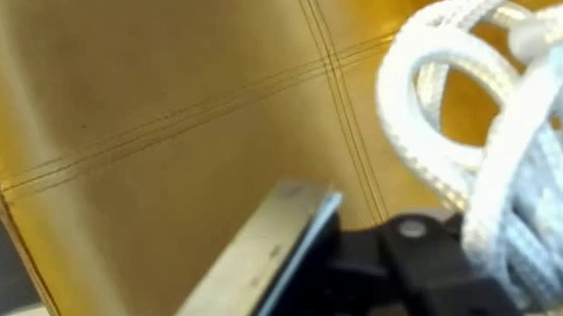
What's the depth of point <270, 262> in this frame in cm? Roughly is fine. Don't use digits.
Twelve centimetres
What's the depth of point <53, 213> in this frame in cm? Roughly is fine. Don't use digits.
Forty-five centimetres
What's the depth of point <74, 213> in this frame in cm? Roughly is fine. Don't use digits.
Forty-five centimetres
